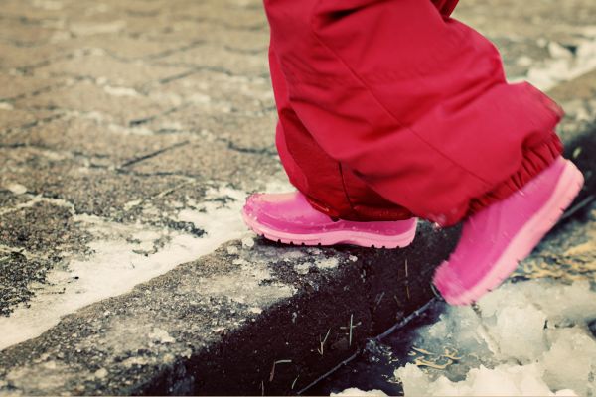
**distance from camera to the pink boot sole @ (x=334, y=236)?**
Roughly 111.8 centimeters from the viewpoint.

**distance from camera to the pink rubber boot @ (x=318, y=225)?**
Roughly 111.9 centimeters from the viewpoint.

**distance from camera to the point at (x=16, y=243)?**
Roughly 113.4 centimeters from the viewpoint.

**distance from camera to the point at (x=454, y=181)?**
Roughly 95.7 centimeters from the viewpoint.

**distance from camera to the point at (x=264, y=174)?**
Roughly 130.6 centimeters from the viewpoint.

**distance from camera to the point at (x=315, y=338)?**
Roughly 108.2 centimeters from the viewpoint.

